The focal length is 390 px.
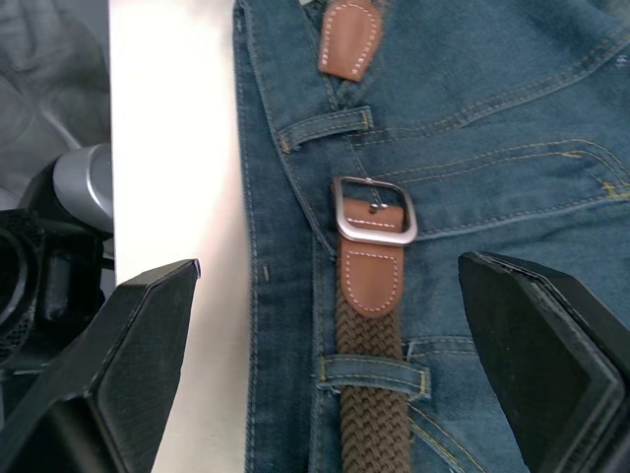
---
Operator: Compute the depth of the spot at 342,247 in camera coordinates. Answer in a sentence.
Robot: The spot at 342,247 sits about 18.5 cm away.
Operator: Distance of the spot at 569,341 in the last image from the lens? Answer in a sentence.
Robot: I'd say 6.1 cm.
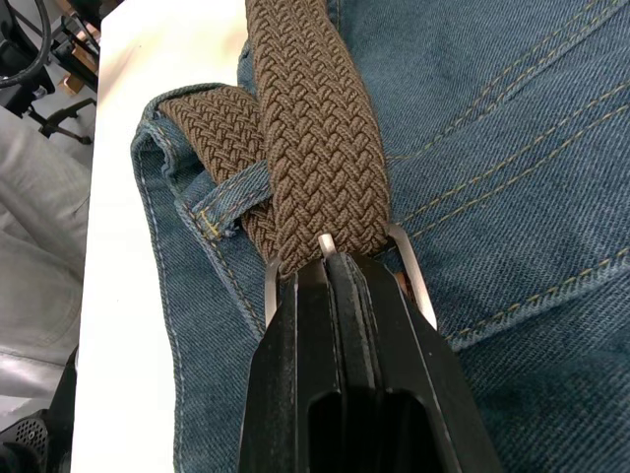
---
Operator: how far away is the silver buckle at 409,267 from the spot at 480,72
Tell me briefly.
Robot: Roughly 8.9 cm in a straight line.
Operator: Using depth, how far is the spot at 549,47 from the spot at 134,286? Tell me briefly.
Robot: About 21.1 cm.
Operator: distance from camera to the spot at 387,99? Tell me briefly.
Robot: Maybe 15.9 cm.
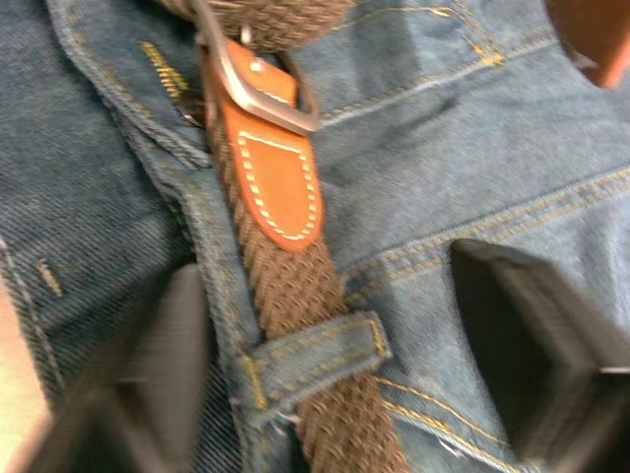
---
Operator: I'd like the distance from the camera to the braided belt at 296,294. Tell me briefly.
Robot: 9.3 cm, roughly.
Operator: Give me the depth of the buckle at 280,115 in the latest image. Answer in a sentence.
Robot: The camera is 10.1 cm from the buckle at 280,115 in the latest image.
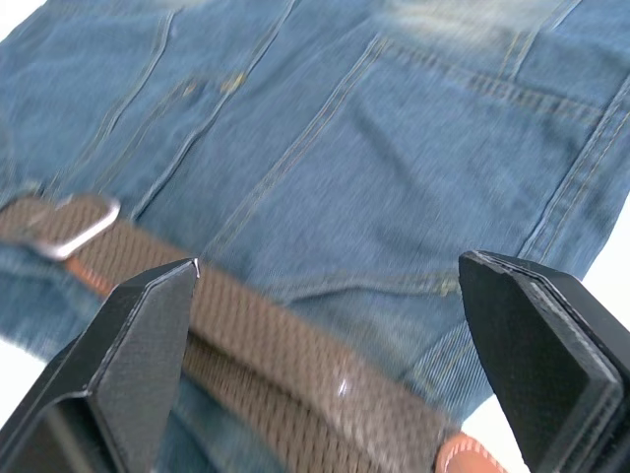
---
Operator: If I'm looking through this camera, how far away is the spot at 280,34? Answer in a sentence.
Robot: It's about 27.3 cm away.
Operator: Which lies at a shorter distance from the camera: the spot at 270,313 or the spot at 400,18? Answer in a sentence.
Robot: The nearer one is the spot at 270,313.
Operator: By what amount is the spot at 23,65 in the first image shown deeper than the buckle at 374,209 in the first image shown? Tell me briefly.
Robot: Roughly 41.3 cm farther from the camera.
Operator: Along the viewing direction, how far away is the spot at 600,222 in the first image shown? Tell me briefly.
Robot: Maybe 20.2 cm.
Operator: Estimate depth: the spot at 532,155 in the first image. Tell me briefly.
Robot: Somewhere near 21.5 cm.
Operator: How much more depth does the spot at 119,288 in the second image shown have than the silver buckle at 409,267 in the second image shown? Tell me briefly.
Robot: Just about 11.9 cm.
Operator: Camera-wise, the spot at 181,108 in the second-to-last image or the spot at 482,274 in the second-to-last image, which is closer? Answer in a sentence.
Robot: The spot at 482,274 in the second-to-last image is closer.
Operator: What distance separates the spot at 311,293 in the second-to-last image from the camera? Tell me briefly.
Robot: Maybe 9.6 cm.
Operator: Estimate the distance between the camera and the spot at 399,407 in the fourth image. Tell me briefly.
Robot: Depth: 13.6 cm.
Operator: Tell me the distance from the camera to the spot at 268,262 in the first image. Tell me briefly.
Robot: About 19.6 cm.
